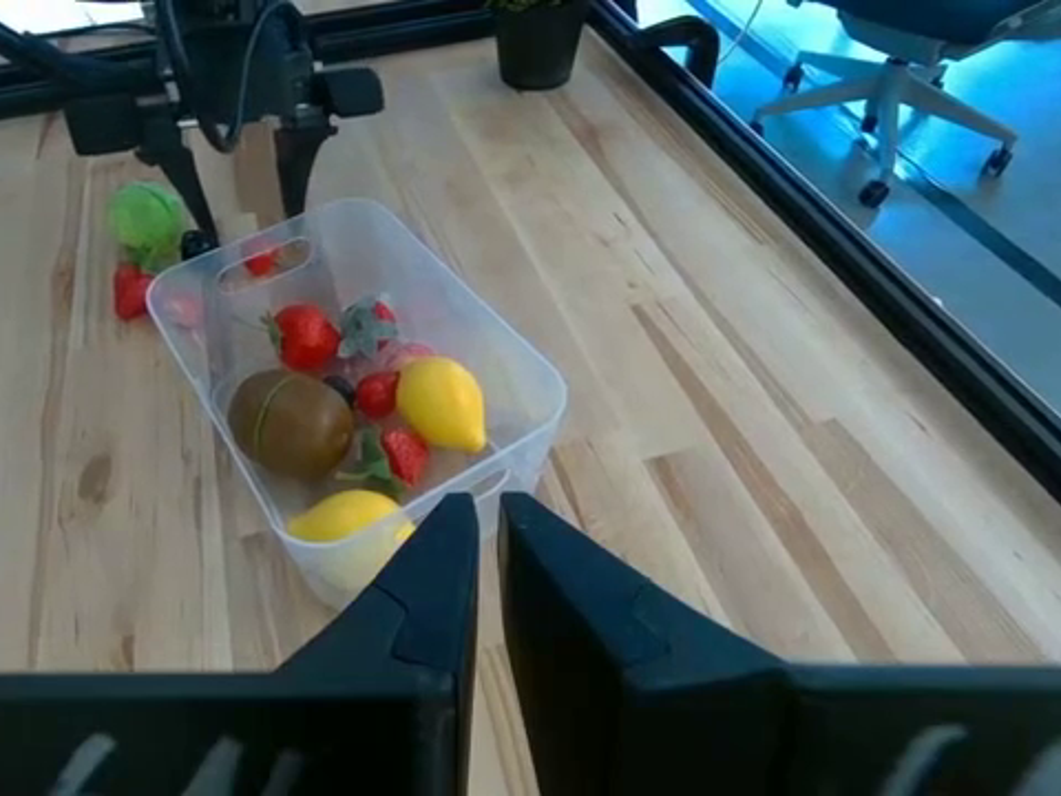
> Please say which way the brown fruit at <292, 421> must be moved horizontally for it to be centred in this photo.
right
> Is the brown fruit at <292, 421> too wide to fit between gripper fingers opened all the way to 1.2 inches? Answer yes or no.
yes
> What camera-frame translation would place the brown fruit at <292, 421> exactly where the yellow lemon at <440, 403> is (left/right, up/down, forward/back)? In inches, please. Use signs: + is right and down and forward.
2.8, -0.4, -1.0
